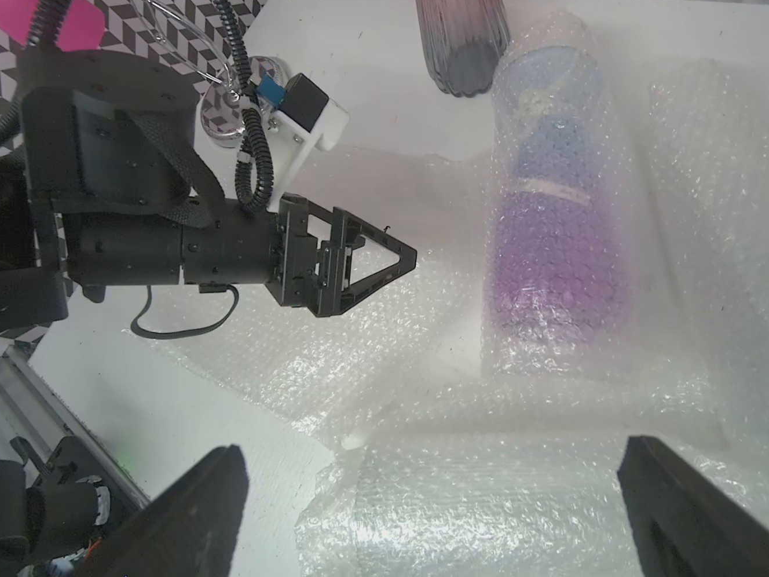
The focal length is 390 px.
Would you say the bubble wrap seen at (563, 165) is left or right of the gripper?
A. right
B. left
A. right
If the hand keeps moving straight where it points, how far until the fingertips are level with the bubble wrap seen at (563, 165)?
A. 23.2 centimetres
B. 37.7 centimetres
A. 23.2 centimetres
